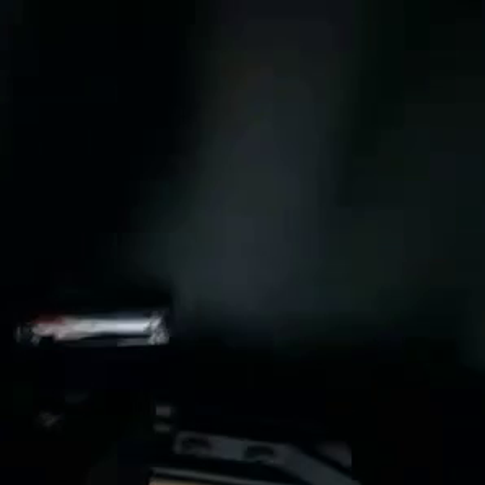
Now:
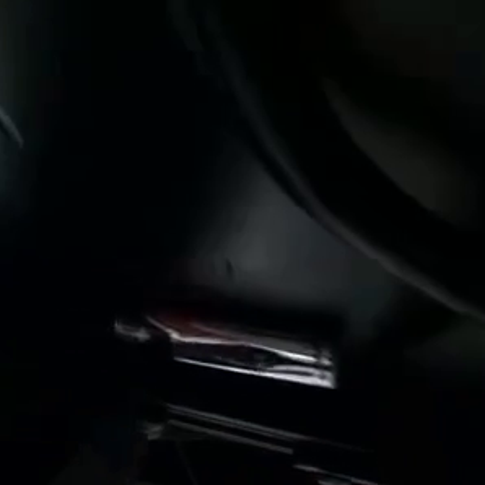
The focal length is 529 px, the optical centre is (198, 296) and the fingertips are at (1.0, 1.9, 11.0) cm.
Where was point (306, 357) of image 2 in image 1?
[143, 328]
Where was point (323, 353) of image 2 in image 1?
[153, 320]
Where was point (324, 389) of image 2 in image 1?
[159, 348]
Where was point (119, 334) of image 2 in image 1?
[18, 342]
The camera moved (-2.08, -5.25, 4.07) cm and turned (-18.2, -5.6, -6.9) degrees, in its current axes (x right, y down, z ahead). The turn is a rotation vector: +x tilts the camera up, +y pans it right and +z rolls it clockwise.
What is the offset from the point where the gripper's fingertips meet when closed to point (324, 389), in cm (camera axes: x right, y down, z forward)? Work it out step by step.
Same point in image 1: (159, 348)
Lens distortion: small
With the camera's turn undone = (159, 348) rotated by (18.2, 5.6, 6.9) degrees = (215, 176)
Disparity in y = 176 − 389 = -213 px
Pixels from centre = 176 − 296 = -120 px
Depth = (focal length × move down − pixels from centre × move ahead) / disparity = (529 × (-5.25) − (-120) × 4.07) / (-213) = (-2777.25 − (-488.4)) / (-213) = -2288.85 / (-213) = 10.7 cm
Right of the camera = (x − centre x) × depth / focal length = (324 − 198) × 10.7 / 529 = 2.5 cm
Down from the camera = (y − centre y) × depth / focal length = (389 − 296) × 10.7 / 529 = 1.9 cm
Offset = (right, down, depth) − fingertips = (2.5, 1.9, 10.7) − (1.0, 1.9, 11.0) = (1.5, 0.0, -0.3) cm
Between the fingers? yes
